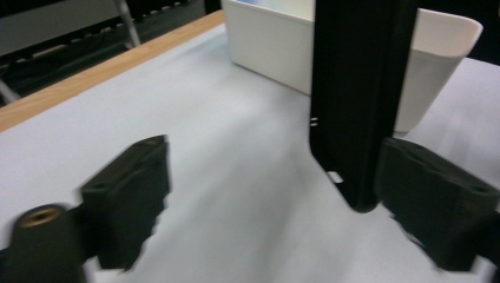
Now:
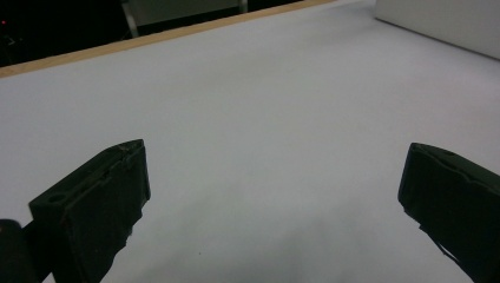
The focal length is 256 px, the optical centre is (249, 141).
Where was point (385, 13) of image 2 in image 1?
[239, 60]
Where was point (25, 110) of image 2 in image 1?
out of view
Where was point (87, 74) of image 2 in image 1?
out of view
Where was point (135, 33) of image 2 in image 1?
out of view
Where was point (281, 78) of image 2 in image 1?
hidden
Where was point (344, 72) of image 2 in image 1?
[189, 174]
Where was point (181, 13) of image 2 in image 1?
[47, 35]
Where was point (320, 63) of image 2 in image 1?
hidden
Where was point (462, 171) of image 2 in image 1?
on the gripper
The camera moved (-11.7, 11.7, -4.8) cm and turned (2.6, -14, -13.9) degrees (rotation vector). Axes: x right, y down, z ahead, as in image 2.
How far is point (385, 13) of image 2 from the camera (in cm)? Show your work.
Same point in image 1: (239, 60)
Lens distortion: small
Corrected for the turn = (239, 60) rotated by (-2.6, 14, 13.9) degrees = (320, 78)
Disparity in x = 320 - 385 = -65 px
Pixels from centre = 320 - 249 = 71 px
Depth = (focal length * move right - pixels from centre * move ahead) / disparity = (256 * (-11.7) - 71 * (-4.8)) / (-65) = (-2995.2 - (-340.8)) / (-65) = -2654.4 / (-65) = 40.8 cm
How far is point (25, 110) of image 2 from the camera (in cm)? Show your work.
Same point in image 1: out of view, so can't triangulate
Depth by eye ~ 25.3 cm
